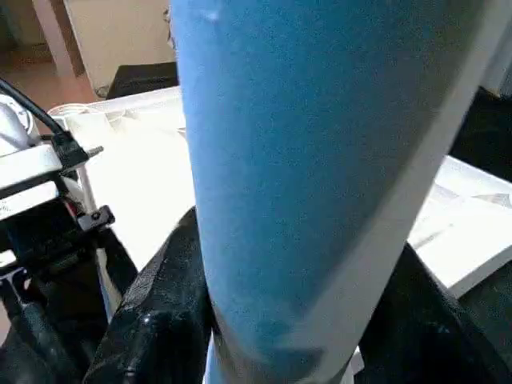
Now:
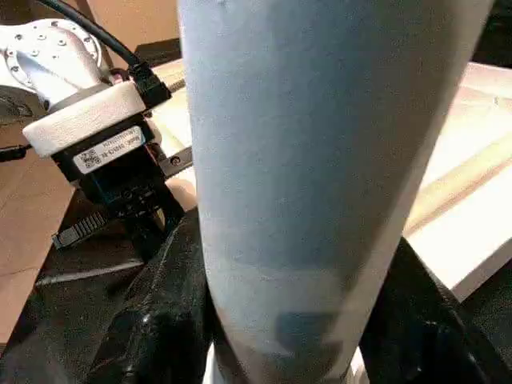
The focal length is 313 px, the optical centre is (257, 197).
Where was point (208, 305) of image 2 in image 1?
on the gripper
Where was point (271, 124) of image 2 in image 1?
[350, 308]
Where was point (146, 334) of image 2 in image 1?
on the gripper
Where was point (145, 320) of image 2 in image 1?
on the gripper
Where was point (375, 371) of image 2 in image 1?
on the gripper
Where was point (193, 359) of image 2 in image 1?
on the gripper
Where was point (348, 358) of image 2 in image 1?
on the gripper
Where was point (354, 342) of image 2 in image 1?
on the gripper
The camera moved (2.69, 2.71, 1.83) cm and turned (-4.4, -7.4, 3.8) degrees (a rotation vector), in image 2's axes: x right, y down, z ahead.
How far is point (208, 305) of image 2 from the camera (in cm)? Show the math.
Same point in image 1: it moves with the camera, so can't triangulate
Depth by eye ≈ 7.3 cm
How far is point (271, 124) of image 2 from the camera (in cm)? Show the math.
Same point in image 1: (350, 308)
Lens distortion: small
Without the rotation = (350, 308) rotated by (4.4, 7.4, -3.8) degrees = (400, 278)
Disparity in y = 278 - 124 = 154 px
Pixels from centre = 278 - 197 = 81 px
Depth = (focal length · move down - pixels from centre · move ahead) / disparity = (313 · 2.71 - 81 · 1.83) / 154 = (848.23 - 148.23) / 154 = 700 / 154 = 4.5 cm
